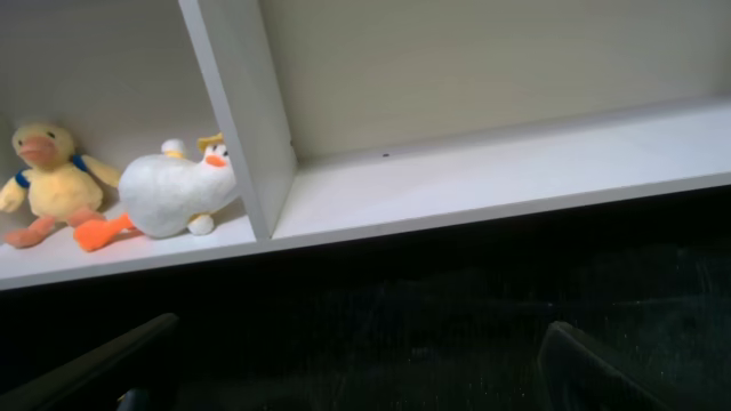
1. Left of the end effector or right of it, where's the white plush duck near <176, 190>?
left
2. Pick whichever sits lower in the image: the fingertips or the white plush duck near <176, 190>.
the fingertips
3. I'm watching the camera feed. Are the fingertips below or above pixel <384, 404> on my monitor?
above
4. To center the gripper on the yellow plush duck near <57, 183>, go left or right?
left
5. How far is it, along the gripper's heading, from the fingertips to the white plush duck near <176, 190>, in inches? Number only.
8.6
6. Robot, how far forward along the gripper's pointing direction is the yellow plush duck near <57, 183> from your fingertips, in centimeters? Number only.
27.5
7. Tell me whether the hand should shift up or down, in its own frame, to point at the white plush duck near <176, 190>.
down
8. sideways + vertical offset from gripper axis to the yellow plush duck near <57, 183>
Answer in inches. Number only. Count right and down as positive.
(-12.8, 3.4)
